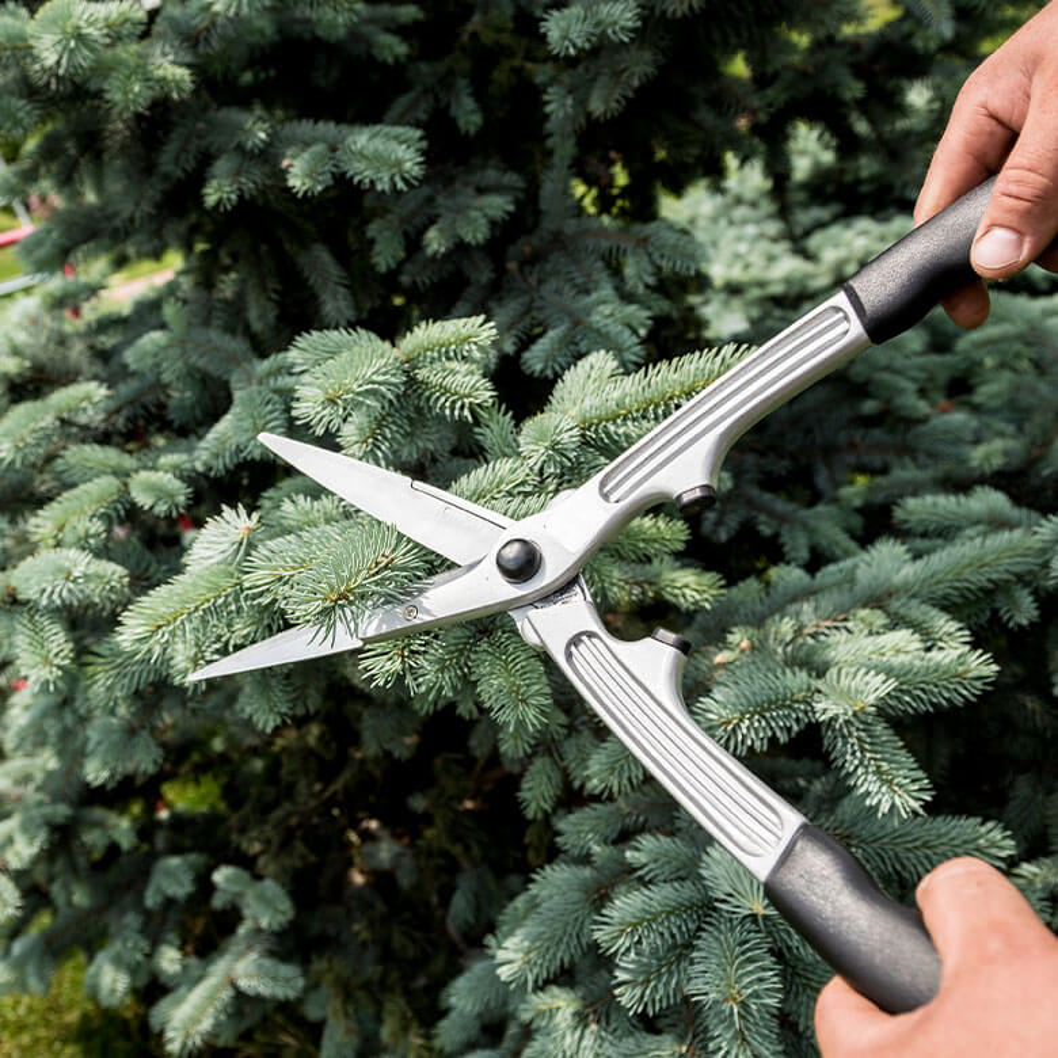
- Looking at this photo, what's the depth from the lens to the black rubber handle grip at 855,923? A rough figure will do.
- It's 43 centimeters away.
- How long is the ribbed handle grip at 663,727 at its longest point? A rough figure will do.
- I'd guess 15 centimeters.
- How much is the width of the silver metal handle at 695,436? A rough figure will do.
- 3 centimeters
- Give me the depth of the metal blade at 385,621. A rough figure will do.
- 53 centimeters, roughly.
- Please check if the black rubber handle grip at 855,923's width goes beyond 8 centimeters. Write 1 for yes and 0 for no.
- 0
